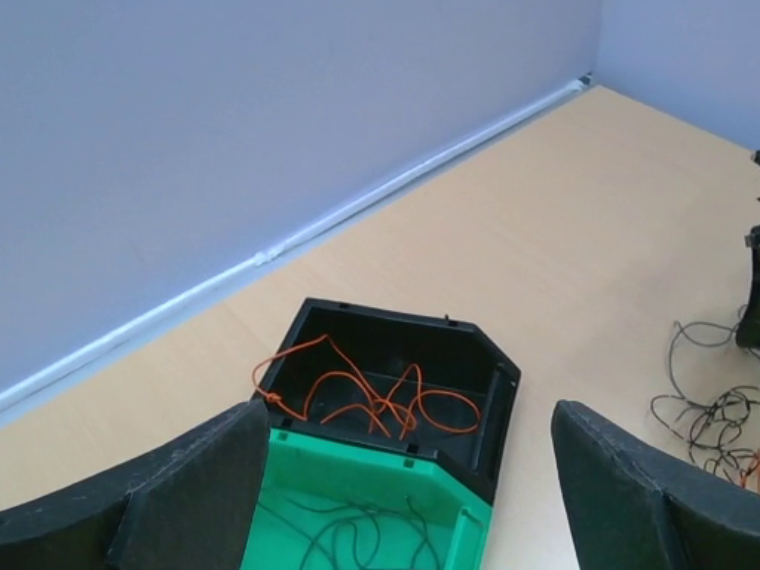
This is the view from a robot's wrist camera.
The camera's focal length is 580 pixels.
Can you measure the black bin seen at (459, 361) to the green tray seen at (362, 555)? 16.3 centimeters
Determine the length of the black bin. 17.9 centimeters
